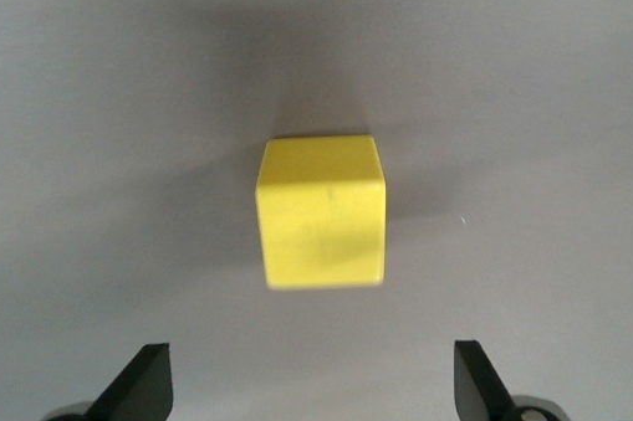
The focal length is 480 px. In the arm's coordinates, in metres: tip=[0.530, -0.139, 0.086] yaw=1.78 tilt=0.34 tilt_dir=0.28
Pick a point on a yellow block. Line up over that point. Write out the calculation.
Yellow block: pixel (321, 185)
Going straight down, the gripper lands at: (315, 268)
Offset right in the picture ≈ 0.003 m
Offset up in the picture ≈ 0.039 m
Picture right, in the arm's axes = (cos(yaw), sin(yaw)) = (cos(1.78), sin(1.78)) = (-0.208, 0.978)
Picture up, in the arm's axes = (-sin(yaw), cos(yaw)) = (-0.978, -0.208)
Move = offset right × picture right + offset up × picture up = 0.003 × (-0.208, 0.978) + 0.039 × (-0.978, -0.208) = (-0.039, -0.005) m
Goal = tip + move = (0.530, -0.139) + (-0.039, -0.005) = (0.491, -0.144) m
Length of the move = √((-0.039)² + (-0.005)²) = 0.039 m
Lined up before moving (within 0.02 m)? 0.039 ≥ 0.02, so no
